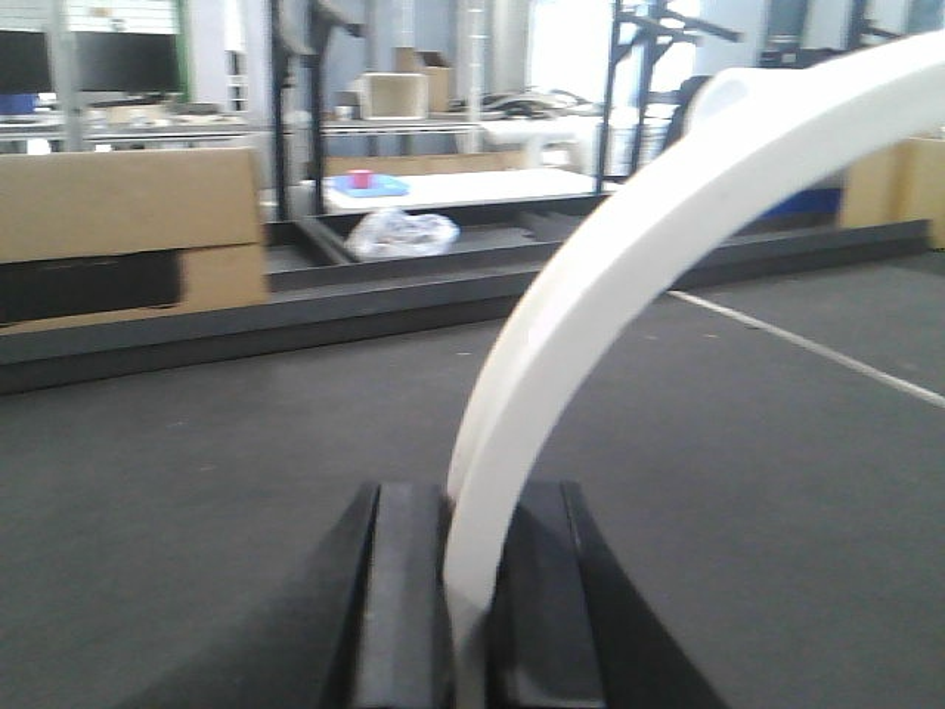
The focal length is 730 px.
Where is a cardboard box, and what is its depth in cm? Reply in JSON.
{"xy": [129, 235], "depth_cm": 87.8}
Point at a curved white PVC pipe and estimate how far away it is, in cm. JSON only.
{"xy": [861, 102], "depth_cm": 7.8}
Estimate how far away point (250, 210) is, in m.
0.931
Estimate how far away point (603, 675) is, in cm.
7.0
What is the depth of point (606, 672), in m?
0.071
